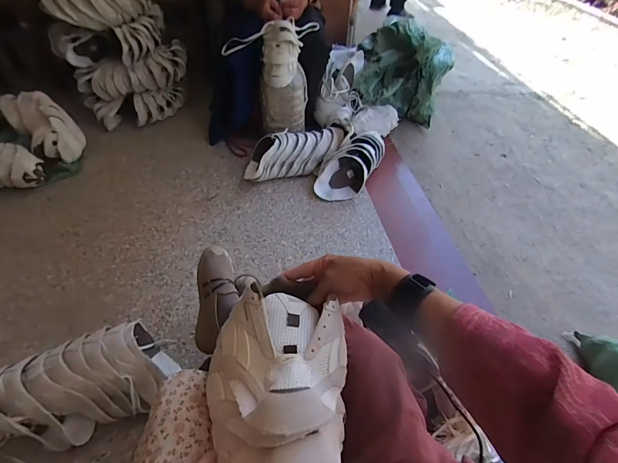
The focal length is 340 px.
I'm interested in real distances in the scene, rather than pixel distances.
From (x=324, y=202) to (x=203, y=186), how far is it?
47.8cm

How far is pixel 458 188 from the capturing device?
140.3 cm

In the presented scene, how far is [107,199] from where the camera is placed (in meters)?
1.25

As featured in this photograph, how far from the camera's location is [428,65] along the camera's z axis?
159.8 cm

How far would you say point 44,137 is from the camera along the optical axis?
132.1 centimetres

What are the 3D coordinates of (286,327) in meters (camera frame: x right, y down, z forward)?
(-0.028, 0.118, 0.413)

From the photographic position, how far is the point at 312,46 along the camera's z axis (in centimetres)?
148.4

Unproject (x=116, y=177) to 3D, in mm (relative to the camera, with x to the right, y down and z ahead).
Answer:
(-765, -213, 1344)

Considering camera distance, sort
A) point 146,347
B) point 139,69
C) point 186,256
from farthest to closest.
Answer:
point 139,69
point 186,256
point 146,347

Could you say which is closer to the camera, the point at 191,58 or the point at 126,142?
the point at 126,142

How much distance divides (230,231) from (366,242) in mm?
470

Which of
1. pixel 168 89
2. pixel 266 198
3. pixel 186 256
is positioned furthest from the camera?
pixel 168 89

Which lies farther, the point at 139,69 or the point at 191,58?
the point at 191,58

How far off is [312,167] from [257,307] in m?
1.01

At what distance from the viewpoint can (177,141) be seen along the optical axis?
1543 millimetres

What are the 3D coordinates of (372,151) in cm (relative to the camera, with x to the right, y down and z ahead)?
(25.1, -31.7, 134.6)

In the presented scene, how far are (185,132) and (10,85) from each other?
3.458ft

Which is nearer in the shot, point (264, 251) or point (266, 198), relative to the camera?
point (264, 251)

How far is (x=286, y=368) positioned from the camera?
0.37 meters

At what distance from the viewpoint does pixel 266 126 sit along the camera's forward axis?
4.761ft

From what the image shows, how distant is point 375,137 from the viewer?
54.32 inches

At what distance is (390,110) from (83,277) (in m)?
1.40

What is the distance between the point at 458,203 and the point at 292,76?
81.7 centimetres
